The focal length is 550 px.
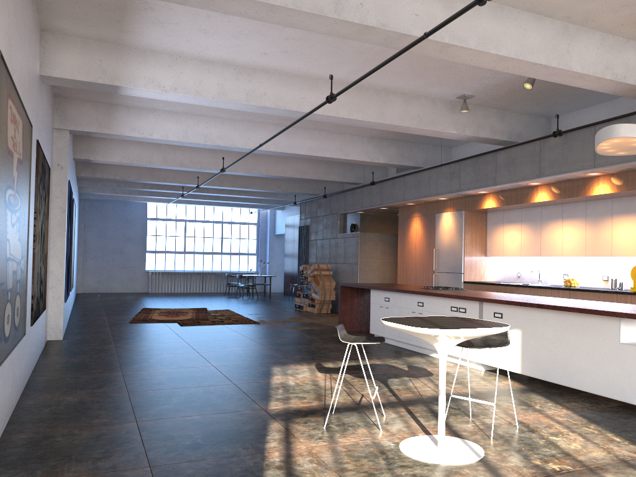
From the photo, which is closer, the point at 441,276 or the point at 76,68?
the point at 76,68

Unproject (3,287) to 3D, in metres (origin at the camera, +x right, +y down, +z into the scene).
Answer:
(-2.48, 0.27, 4.03)

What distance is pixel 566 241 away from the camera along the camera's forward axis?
9.25 meters

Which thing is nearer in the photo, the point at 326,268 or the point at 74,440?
the point at 74,440

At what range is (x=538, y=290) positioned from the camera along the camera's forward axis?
9063mm

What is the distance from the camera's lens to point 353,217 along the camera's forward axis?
47.8 feet

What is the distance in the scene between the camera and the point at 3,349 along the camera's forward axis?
412 cm

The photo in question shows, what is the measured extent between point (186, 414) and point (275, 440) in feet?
3.55

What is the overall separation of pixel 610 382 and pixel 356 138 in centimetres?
729

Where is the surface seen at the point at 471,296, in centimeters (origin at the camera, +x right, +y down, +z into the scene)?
(170, 60, 716)

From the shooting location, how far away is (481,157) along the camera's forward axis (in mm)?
9704

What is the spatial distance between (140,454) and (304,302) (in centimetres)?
1144

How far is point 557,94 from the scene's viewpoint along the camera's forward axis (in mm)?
8305

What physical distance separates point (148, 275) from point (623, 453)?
2026 centimetres

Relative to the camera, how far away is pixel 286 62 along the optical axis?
7.18m

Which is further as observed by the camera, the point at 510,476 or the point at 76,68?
the point at 76,68

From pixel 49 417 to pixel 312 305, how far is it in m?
10.2

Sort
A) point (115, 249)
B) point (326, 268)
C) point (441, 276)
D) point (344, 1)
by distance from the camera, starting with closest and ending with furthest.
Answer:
point (344, 1) < point (441, 276) < point (326, 268) < point (115, 249)

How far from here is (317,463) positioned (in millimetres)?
3748

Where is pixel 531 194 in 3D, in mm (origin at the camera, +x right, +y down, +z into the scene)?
(3204, -949, 9251)

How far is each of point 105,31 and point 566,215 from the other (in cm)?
739

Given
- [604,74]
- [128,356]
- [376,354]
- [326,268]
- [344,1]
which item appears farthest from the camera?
[326,268]

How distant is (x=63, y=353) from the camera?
778cm
